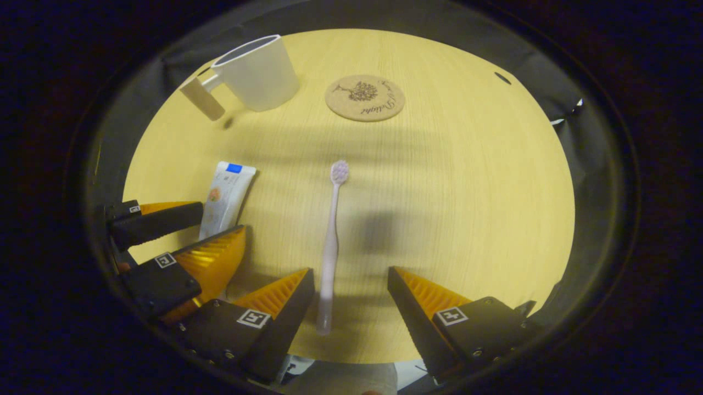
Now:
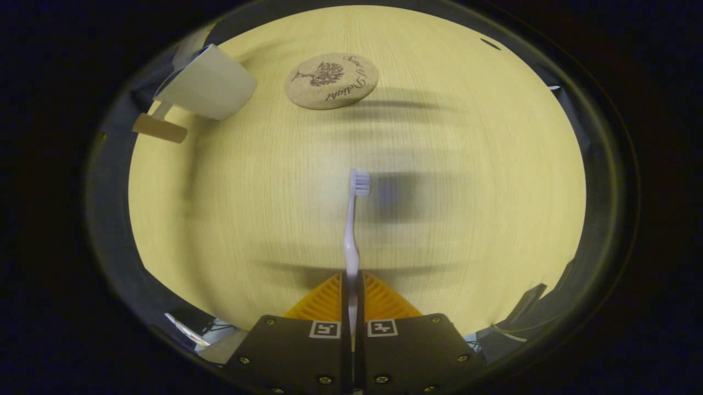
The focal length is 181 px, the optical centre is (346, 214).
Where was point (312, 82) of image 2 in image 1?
[350, 96]
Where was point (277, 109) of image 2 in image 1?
[315, 113]
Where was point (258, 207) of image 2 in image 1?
[279, 194]
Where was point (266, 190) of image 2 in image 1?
[291, 180]
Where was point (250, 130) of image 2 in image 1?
[286, 126]
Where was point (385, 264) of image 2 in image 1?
[392, 263]
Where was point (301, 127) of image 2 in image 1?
[335, 132]
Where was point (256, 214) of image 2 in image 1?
[275, 201]
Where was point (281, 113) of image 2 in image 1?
[319, 117]
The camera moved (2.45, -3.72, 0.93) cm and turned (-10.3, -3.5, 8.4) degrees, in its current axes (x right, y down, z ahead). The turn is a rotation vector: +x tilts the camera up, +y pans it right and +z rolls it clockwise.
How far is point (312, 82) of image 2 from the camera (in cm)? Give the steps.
Match in image 1: (350, 96)
Lens distortion: too large to triangulate
Estimated depth: about 14.3 cm
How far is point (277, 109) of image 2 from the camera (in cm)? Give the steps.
Match in image 1: (315, 113)
Lens distortion: too large to triangulate
Estimated depth: about 15.3 cm
